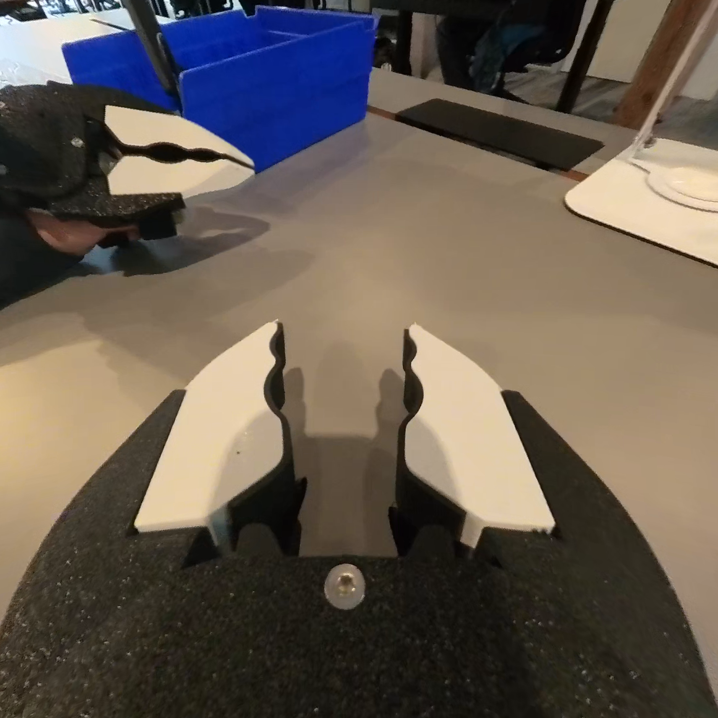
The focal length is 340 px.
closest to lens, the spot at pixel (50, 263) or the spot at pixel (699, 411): the spot at pixel (699, 411)
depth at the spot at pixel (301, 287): 26 cm
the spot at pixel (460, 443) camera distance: 8 cm
